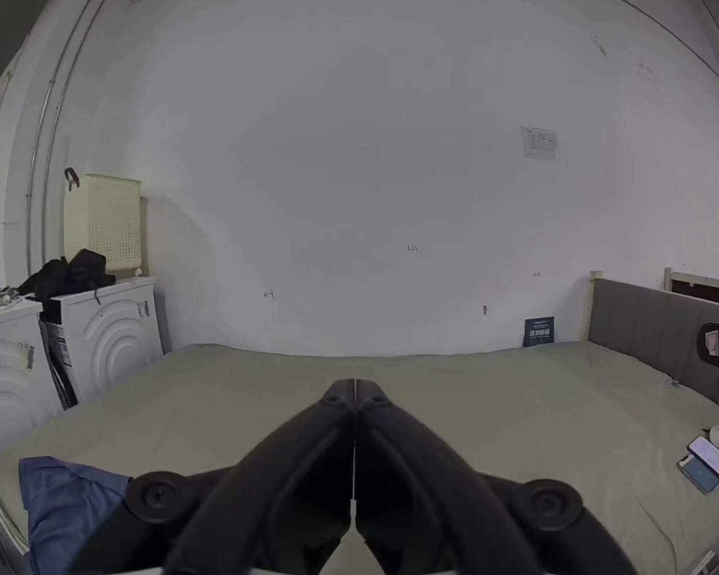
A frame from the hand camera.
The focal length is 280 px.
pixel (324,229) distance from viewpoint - 1.176 m
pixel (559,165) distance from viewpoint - 1.077 m
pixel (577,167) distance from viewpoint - 1.070 m
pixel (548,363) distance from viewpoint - 0.953 m
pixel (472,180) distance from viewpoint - 1.119 m
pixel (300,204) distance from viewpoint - 1.165 m
